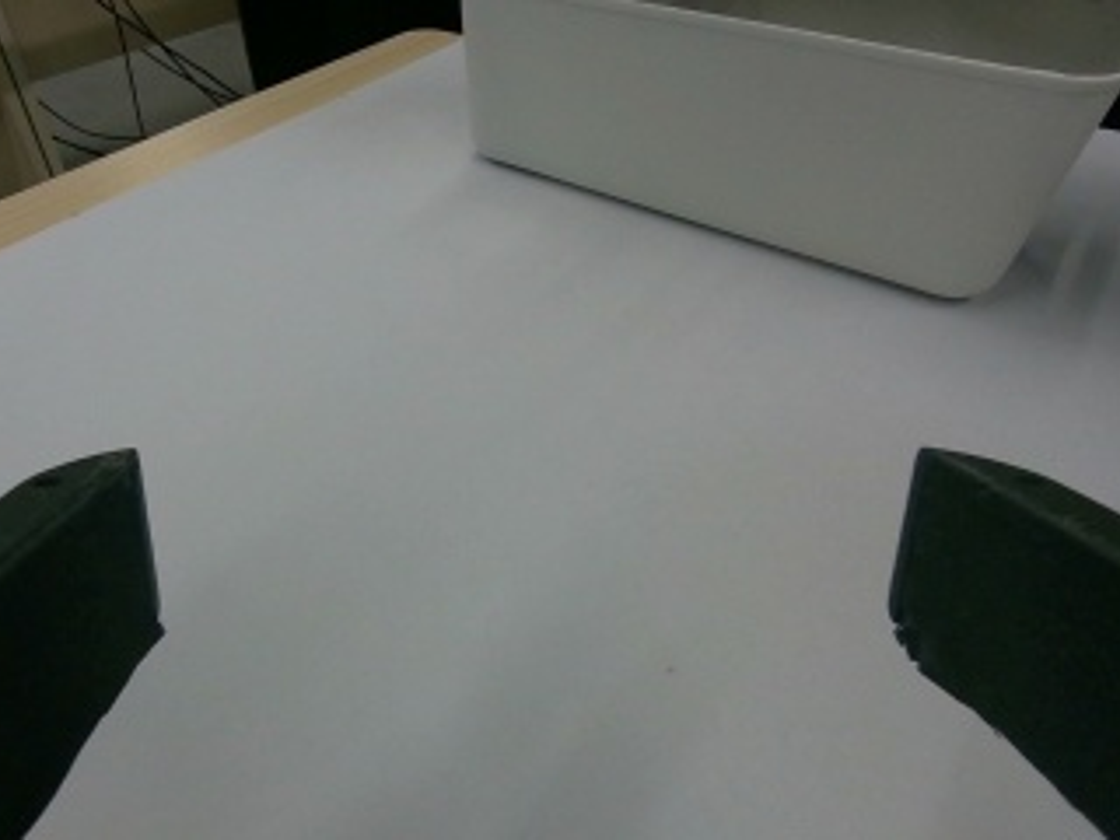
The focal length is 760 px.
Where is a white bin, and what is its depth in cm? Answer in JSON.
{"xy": [806, 141], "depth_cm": 31.0}
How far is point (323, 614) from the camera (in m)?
0.21
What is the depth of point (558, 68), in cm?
35.5
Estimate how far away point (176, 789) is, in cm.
17.9
